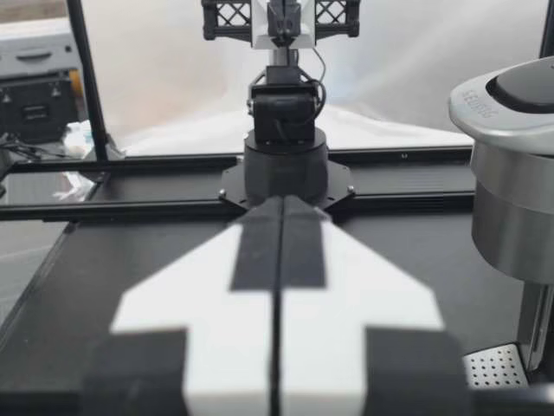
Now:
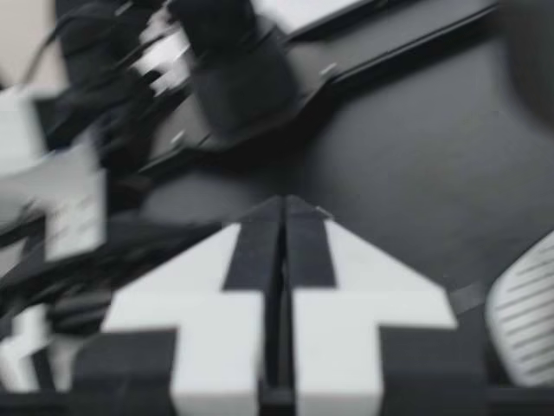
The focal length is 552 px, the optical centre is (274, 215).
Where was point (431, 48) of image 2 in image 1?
[432, 202]
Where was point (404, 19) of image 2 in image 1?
[419, 174]
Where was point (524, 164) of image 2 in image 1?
[470, 305]
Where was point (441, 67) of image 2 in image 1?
[434, 218]
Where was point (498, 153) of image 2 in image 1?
[454, 292]
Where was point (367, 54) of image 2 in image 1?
[384, 188]
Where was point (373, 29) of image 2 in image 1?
[394, 172]
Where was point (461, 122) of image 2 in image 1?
[436, 262]
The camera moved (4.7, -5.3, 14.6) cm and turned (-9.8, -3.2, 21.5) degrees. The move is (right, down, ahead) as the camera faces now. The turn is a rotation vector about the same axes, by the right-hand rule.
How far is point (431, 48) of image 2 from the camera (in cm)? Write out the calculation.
Match in image 1: (432, 202)
Lens distortion: small
With the camera's turn undone = (432, 202) rotated by (9.8, 3.2, -21.5) degrees = (436, 41)
Disparity in y = 41 − 48 = -7 px, too small to triangulate
Depth ≈ 62.8 cm
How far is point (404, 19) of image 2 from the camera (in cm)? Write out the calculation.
Match in image 1: (419, 174)
Lens distortion: small
With the camera's turn undone = (419, 174) rotated by (9.8, 3.2, -21.5) degrees = (413, 18)
Disparity in x = 413 − 404 = 9 px, too small to triangulate
Depth ≈ 67.7 cm
